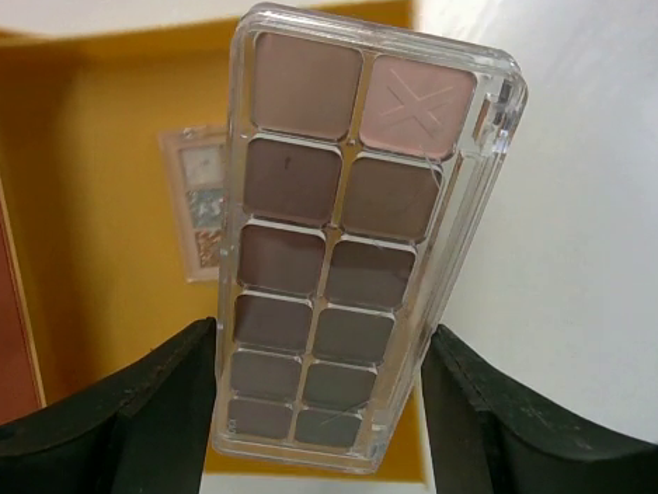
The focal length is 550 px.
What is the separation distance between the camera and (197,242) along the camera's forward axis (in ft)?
0.87

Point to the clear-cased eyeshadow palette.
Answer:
[362, 207]

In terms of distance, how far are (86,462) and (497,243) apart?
8.22 inches

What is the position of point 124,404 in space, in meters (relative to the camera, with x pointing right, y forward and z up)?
(-0.033, 0.088, -0.025)

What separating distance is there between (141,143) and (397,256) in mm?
176

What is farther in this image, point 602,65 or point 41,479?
point 602,65

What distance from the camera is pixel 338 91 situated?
10.0 cm

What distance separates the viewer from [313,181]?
0.365 ft

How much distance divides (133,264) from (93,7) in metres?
0.12

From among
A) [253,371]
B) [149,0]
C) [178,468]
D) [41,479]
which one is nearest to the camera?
[41,479]

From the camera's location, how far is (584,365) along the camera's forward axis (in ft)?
0.84

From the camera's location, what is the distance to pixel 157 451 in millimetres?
98

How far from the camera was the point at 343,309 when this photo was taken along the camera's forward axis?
12.8 cm

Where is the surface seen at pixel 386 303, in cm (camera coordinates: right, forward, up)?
(1.3, 12.6, -1.3)

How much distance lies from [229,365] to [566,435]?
0.09m

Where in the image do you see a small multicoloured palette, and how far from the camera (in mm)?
(197, 202), 260 mm

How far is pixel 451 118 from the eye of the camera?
0.10 metres

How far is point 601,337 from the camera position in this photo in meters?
0.25

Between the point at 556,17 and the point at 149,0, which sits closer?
the point at 556,17
